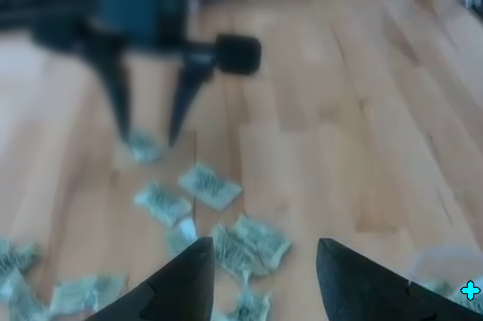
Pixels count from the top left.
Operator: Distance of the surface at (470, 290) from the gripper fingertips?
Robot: about 16.9cm
